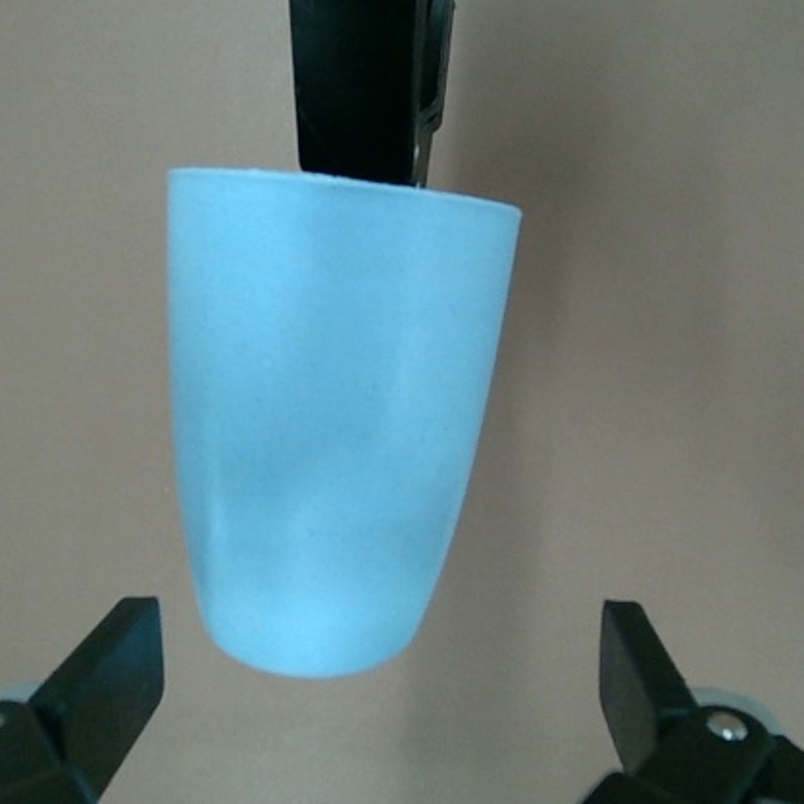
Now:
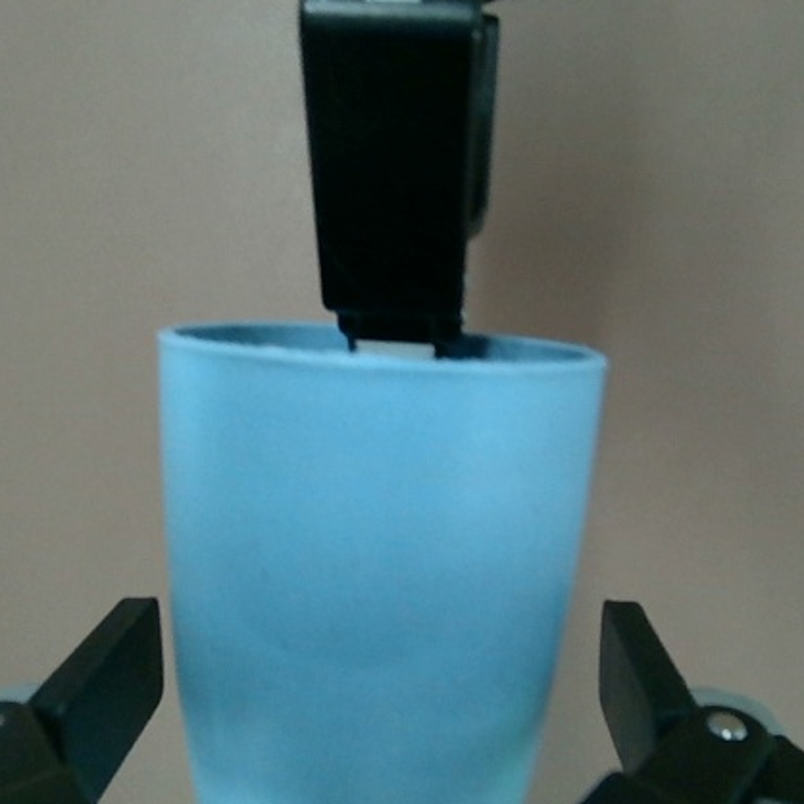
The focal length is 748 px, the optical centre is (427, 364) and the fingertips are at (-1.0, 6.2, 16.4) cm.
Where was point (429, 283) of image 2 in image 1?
[386, 151]
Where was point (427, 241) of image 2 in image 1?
[384, 115]
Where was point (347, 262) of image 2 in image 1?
[318, 127]
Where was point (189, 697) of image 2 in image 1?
[191, 518]
